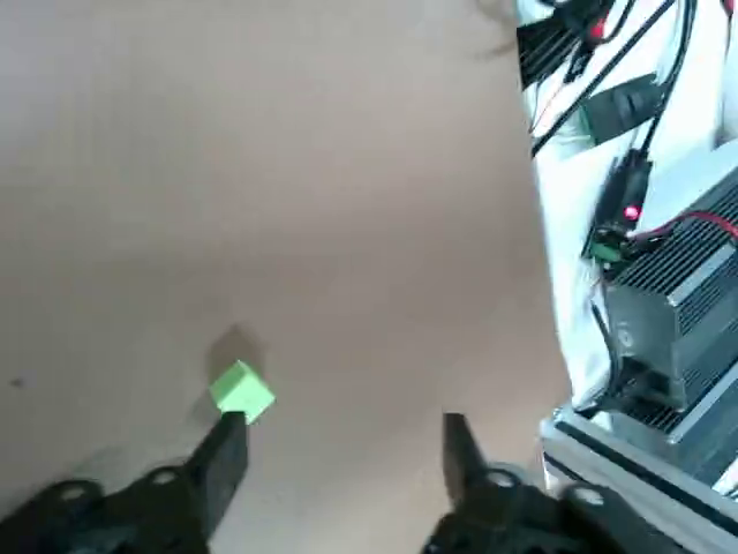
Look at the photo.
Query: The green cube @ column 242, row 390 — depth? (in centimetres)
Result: 19.5
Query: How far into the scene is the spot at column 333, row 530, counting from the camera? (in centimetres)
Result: 27.2
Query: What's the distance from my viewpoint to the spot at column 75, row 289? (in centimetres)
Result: 17.8
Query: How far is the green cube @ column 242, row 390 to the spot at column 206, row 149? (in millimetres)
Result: 105
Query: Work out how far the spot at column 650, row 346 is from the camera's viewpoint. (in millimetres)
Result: 353
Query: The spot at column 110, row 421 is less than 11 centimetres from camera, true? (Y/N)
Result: N.
